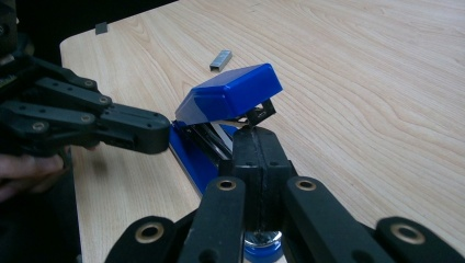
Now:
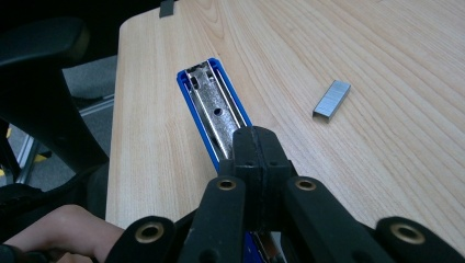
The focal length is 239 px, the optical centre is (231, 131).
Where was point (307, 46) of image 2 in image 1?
[207, 38]
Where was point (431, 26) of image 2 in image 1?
[277, 22]
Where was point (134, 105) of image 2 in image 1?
hidden
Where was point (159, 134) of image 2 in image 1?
hidden
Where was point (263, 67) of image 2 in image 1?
[179, 52]
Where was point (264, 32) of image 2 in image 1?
[179, 34]
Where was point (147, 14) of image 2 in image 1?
[84, 34]
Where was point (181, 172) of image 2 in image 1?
hidden
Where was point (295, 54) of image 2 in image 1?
[199, 43]
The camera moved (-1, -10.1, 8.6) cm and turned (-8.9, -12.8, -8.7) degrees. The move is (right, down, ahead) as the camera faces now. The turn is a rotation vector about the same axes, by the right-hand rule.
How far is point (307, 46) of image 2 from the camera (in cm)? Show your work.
Match in image 1: (207, 38)
Lens distortion: small
Without the rotation = (207, 38) rotated by (8.9, 12.8, 8.7) degrees = (279, -8)
Shift in y = -8 − 46 = -54 px
Pixels from centre = -8 − 131 = -139 px
Depth = (focal length × move down − pixels from centre × move ahead) / shift = (239 × (-10.1) − (-139) × 8.6) / (-54) = (-2413.9 − (-1195.4)) / (-54) = -1218.5 / (-54) = 22.6 cm
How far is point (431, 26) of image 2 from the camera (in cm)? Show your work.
Match in image 1: (277, 22)
Lens distortion: small
Without the rotation = (277, 22) rotated by (8.9, 12.8, 8.7) degrees = (366, -24)
Shift in x = 366 − 431 = -65 px
Pixels from centre = 366 − 231 = 135 px
Depth = (focal length × move right − pixels from centre × move ahead) / shift = (239 × (-1) − 135 × 8.6) / (-65) = (-239 − 1161) / (-65) = -1400 / (-65) = 21.5 cm
